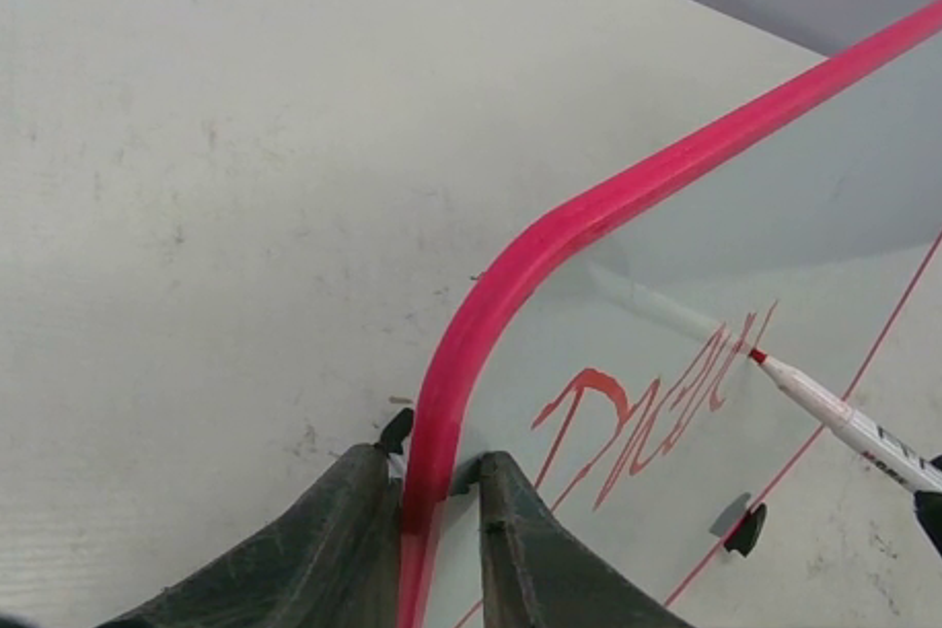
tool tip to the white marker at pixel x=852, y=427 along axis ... 2.8 in
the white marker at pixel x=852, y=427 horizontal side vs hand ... Right
